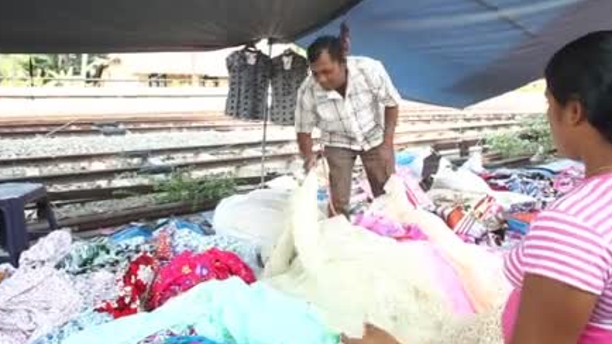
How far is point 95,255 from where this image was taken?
3086 mm

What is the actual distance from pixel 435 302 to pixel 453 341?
1.42 feet

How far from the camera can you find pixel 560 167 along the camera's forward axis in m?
5.97

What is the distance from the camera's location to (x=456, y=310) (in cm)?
199

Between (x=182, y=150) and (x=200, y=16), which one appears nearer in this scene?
(x=200, y=16)

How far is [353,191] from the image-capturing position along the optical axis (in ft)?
16.5

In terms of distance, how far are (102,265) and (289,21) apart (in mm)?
1965

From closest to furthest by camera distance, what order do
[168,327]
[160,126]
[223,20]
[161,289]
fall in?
[168,327] → [161,289] → [223,20] → [160,126]

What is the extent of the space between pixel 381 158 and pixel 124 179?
406cm

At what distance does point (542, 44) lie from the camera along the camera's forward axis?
4.15 m

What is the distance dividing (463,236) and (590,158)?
231cm

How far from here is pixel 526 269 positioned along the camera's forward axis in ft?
2.70

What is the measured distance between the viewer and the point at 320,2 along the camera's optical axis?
324 cm

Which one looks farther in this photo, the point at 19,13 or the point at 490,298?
the point at 19,13

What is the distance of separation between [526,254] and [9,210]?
11.1ft

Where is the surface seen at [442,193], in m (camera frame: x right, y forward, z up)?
(1.16, 4.35, -0.18)

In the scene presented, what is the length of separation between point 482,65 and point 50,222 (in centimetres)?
380

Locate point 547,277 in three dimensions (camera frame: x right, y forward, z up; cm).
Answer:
(37, 78, -16)

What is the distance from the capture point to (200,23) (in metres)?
3.35

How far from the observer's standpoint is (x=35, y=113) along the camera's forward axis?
12122mm

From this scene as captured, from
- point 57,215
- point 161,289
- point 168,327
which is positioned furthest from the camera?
point 57,215

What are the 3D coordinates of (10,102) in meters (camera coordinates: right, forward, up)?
(-7.34, 13.38, 1.76)

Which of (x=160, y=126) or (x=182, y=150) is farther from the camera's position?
(x=160, y=126)
